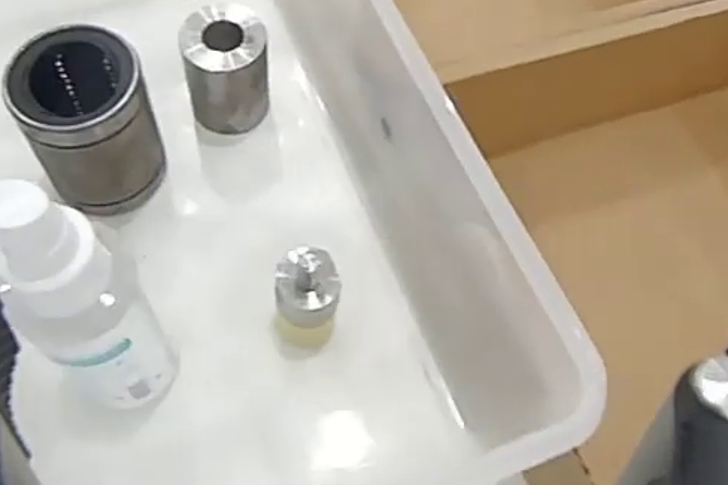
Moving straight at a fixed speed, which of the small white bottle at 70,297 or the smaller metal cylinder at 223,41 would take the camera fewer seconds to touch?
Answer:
the small white bottle
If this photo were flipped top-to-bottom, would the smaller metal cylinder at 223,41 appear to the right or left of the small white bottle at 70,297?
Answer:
right
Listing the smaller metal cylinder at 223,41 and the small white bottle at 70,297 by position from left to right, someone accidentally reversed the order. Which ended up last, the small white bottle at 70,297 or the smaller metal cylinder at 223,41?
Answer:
the small white bottle
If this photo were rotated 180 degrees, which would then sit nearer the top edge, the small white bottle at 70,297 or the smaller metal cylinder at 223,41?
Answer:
the small white bottle
